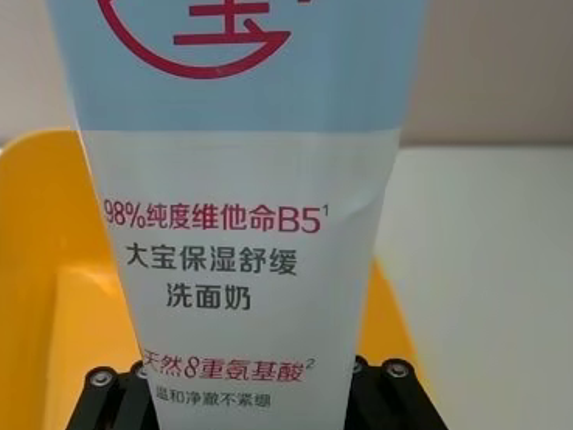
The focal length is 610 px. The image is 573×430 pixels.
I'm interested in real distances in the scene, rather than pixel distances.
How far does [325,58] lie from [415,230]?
400mm

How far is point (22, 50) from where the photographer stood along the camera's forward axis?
0.46 m

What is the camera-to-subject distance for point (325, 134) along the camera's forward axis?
9.3cm

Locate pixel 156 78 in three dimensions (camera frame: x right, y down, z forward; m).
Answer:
(-0.019, -0.019, 0.087)

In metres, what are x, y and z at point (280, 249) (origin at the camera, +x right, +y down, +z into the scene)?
(-0.001, 0.006, 0.101)

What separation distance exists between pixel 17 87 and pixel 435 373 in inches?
15.02

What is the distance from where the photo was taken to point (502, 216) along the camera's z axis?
0.49 m

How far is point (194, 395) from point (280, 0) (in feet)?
0.25

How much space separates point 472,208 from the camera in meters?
0.49

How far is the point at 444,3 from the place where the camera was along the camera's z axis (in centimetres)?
45.9

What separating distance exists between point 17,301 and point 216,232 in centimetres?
27.7

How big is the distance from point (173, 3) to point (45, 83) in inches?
17.45

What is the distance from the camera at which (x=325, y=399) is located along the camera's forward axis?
11.9 cm

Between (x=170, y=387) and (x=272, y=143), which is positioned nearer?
(x=272, y=143)

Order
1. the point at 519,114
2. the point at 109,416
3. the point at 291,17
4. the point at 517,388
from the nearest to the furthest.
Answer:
1. the point at 291,17
2. the point at 109,416
3. the point at 517,388
4. the point at 519,114

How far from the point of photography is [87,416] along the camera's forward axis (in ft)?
0.45

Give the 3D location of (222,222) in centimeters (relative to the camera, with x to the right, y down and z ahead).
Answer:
(-1.0, 0.1, 9.9)

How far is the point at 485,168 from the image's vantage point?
532 mm

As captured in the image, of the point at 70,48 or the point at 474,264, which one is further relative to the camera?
the point at 474,264

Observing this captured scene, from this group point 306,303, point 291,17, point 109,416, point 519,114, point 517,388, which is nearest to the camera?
point 291,17

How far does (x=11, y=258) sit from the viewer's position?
1.096 ft

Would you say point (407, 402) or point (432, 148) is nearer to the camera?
point (407, 402)

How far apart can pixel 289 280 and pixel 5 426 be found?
243mm
